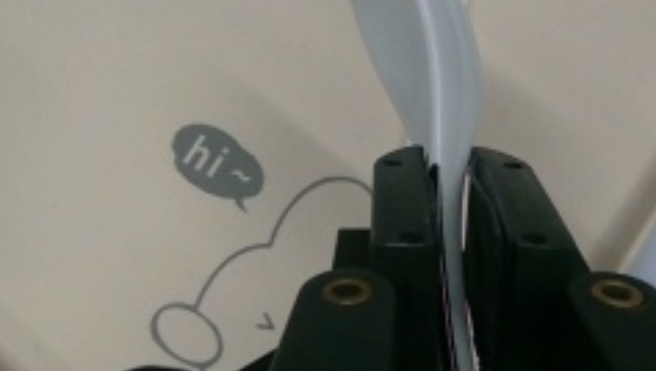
Input: Which one is farther, camera-wise: the tray @ x=17, y=26 or pixel x=505, y=341?
Output: the tray @ x=17, y=26
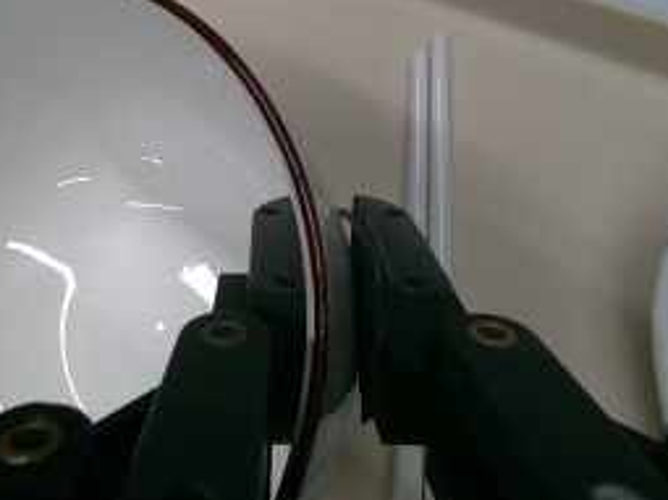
Input: Which one is farther, camera-wise: pixel x=375, y=328 or the tray @ x=561, y=95?
Output: the tray @ x=561, y=95
